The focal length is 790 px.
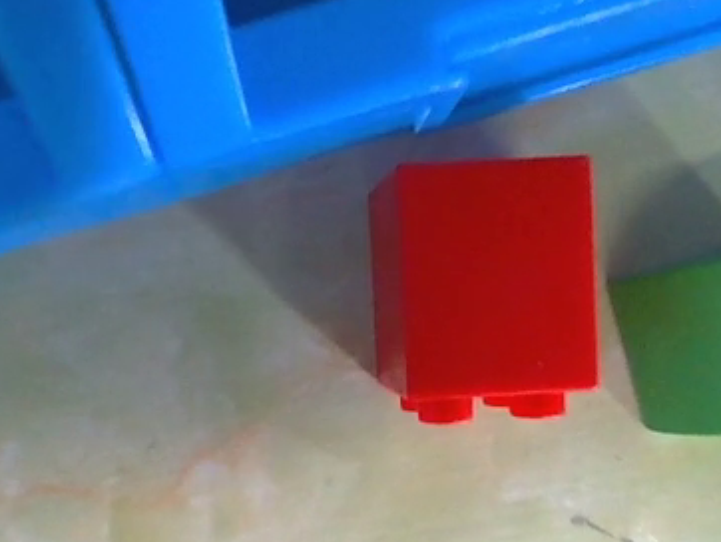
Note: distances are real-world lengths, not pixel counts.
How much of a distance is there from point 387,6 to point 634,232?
0.278ft

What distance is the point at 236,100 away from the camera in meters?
0.096

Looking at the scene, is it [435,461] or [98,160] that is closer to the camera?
[98,160]

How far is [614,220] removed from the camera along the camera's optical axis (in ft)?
0.548

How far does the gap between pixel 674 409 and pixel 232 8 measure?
0.115 metres

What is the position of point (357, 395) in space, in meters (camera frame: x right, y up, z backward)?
(-0.001, -0.025, -0.158)

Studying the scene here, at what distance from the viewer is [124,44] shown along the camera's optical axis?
0.082m

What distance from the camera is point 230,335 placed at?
0.155 metres

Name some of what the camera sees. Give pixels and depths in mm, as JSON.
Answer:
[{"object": "pale green marbled tabletop", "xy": [220, 509], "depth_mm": 153}]

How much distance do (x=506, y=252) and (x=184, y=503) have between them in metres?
0.079

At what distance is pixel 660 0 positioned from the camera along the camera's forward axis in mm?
112

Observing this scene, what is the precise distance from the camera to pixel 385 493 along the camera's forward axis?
0.158 m

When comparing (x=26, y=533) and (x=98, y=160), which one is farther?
(x=26, y=533)

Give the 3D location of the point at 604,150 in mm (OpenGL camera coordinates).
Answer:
(48, 24, -168)

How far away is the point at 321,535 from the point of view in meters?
0.155

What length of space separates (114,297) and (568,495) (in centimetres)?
10.1

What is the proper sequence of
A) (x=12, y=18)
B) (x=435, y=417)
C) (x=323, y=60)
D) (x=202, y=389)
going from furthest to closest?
(x=202, y=389) → (x=435, y=417) → (x=323, y=60) → (x=12, y=18)

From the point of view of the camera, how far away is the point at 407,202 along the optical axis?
130mm
